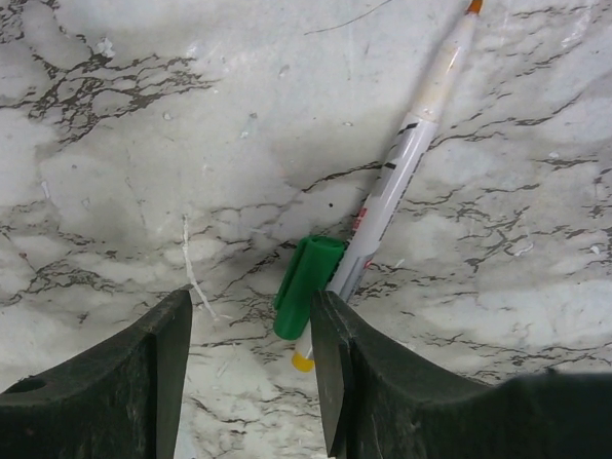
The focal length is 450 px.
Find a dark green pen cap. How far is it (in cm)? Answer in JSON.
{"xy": [318, 252], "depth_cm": 14.9}
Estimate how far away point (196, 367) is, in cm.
19.0
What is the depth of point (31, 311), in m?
0.195
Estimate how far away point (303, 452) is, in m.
0.197
